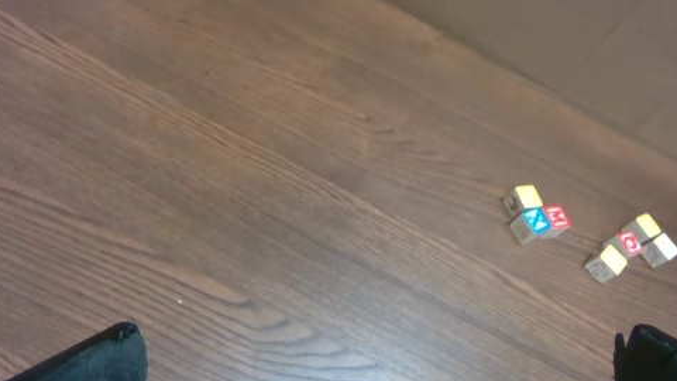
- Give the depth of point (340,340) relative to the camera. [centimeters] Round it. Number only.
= 43
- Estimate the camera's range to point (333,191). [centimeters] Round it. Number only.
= 52
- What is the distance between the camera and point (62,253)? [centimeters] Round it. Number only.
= 42
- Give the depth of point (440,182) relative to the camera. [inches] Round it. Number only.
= 22
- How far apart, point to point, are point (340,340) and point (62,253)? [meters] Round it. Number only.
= 0.26
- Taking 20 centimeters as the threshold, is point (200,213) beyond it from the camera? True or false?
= True.
